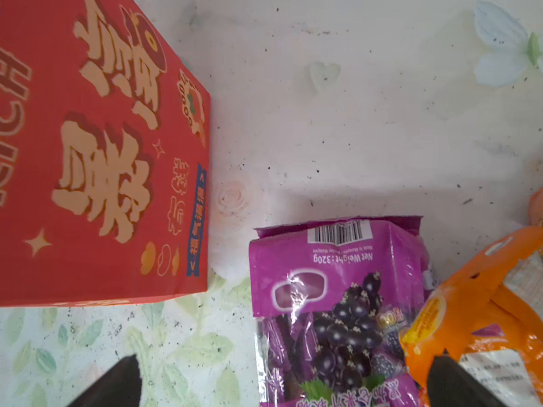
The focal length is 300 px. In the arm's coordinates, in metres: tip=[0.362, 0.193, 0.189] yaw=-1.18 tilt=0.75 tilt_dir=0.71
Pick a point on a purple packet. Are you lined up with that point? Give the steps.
Purple packet: pixel (342, 312)
Spot straight below the gripper: (329, 323)
Offset right in the image ≈ 0.009 m
Offset up in the image ≈ 0.007 m
Image right, in the arm's axes = (cos(yaw), sin(yaw)) = (cos(-1.18), sin(-1.18)) = (0.381, -0.925)
Image up, in the arm's axes = (-sin(yaw), cos(yaw)) = (0.925, 0.381)
Move = offset right × image right + offset up × image up = 0.009 × (0.381, -0.925) + 0.007 × (0.925, 0.381) = (0.010, -0.006) m
New position = tip + move = (0.362, 0.193) + (0.010, -0.006) = (0.372, 0.187) m
Distance to move = √(0.010² + (-0.006)²) = 0.012 m
Lined up (within 0.02 m)? 0.012 < 0.02, so yes
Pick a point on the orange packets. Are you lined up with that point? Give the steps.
Orange packets: pixel (511, 337)
Spot straight below the gripper: (329, 323)
Offset right in the image ≈ 0.101 m
Offset up in the image ≈ -0.002 m
Image right, in the arm's axes = (cos(yaw), sin(yaw)) = (cos(-1.18), sin(-1.18)) = (0.381, -0.925)
Image up, in the arm's axes = (-sin(yaw), cos(yaw)) = (0.925, 0.381)
Move = offset right × image right + offset up × image up = 0.101 × (0.381, -0.925) + (-0.002) × (0.925, 0.381) = (0.037, -0.094) m
New position = tip + move = (0.362, 0.193) + (0.037, -0.094) = (0.399, 0.099) m
Distance to move = √(0.037² + (-0.094)²) = 0.101 m
Lined up (within 0.02 m)? 0.101 ≥ 0.02, so no
